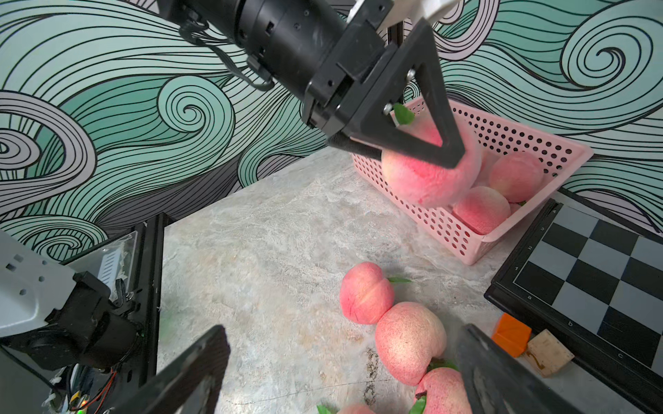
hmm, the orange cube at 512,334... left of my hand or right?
right

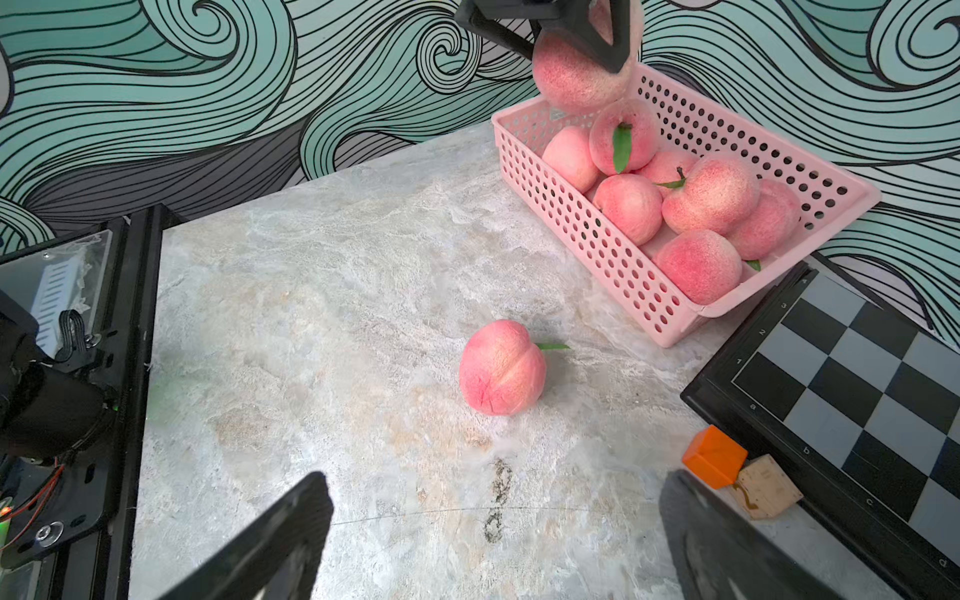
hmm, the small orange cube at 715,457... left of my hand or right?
right

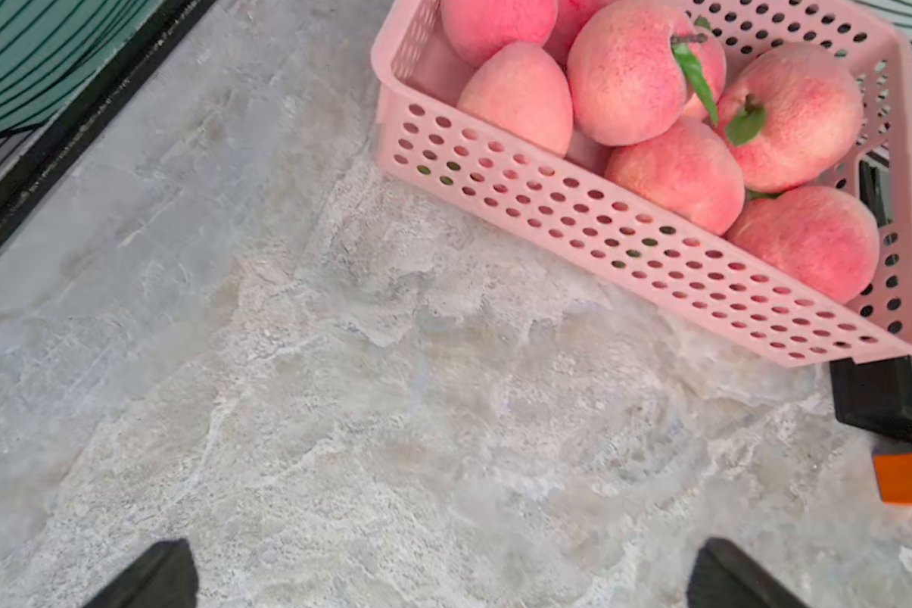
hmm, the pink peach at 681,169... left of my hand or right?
right

